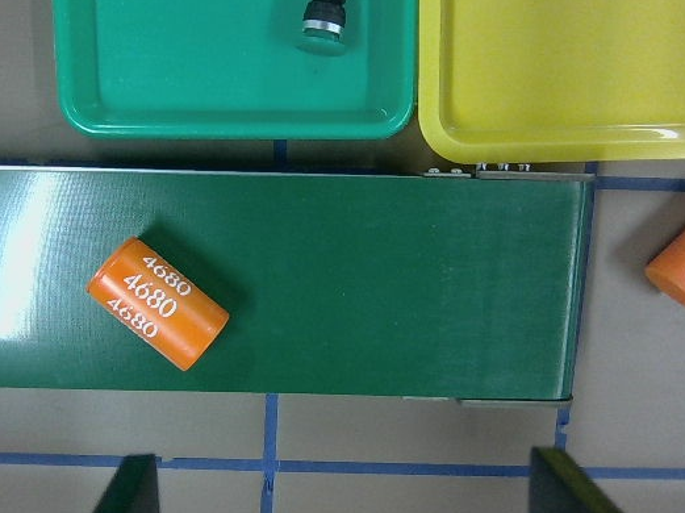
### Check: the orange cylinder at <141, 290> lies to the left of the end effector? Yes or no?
Yes.

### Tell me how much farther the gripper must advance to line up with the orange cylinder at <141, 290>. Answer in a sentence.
The along-axis distance from the fingertips to the orange cylinder at <141, 290> works out to 228 millimeters.

